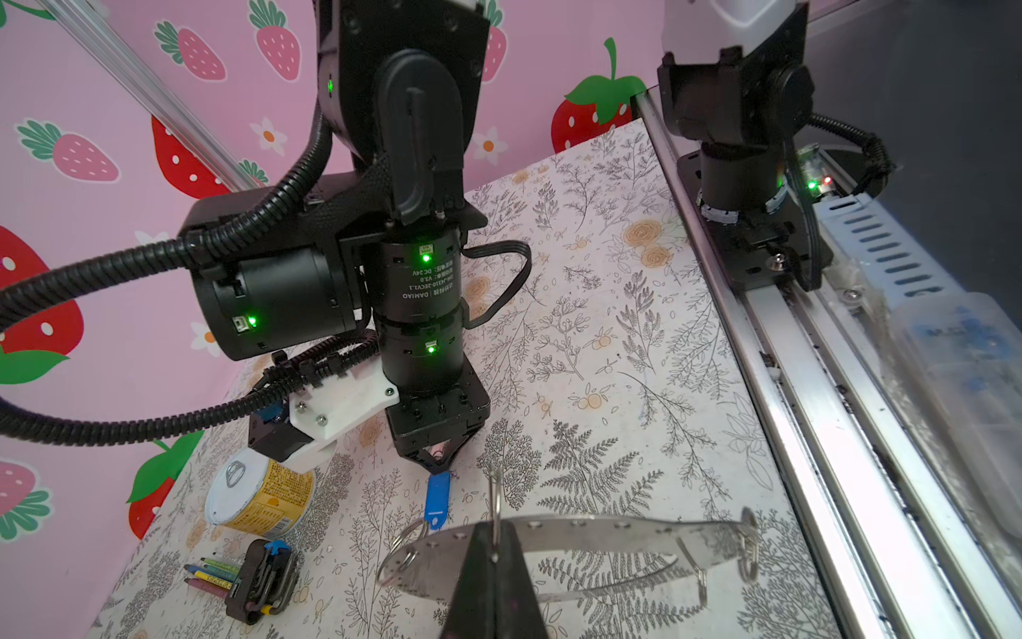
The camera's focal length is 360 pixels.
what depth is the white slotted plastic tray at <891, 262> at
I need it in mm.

259 mm

